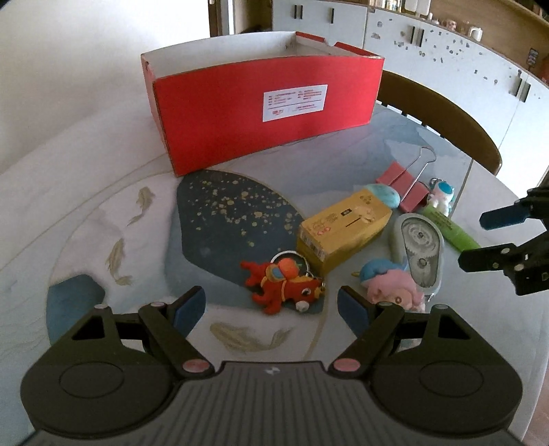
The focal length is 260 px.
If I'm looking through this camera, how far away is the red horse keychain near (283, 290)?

0.161 meters

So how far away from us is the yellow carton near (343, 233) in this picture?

0.167 meters

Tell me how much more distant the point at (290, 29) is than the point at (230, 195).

1.598 meters

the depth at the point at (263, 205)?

0.225 meters

